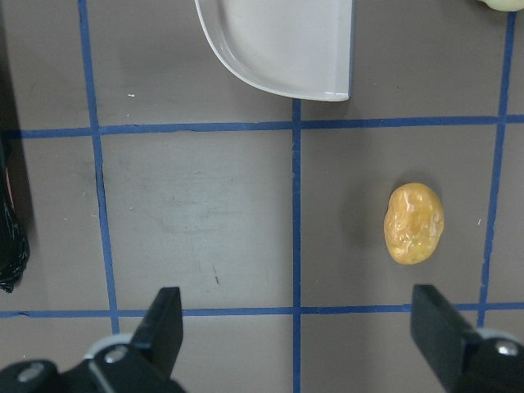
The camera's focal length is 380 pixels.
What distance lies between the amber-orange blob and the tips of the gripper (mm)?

roughly 303 millimeters

